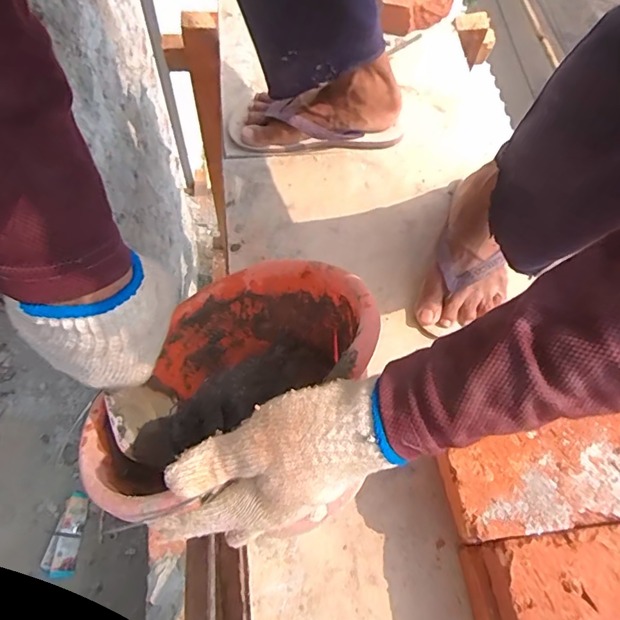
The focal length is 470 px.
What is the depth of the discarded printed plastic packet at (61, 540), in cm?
147.9
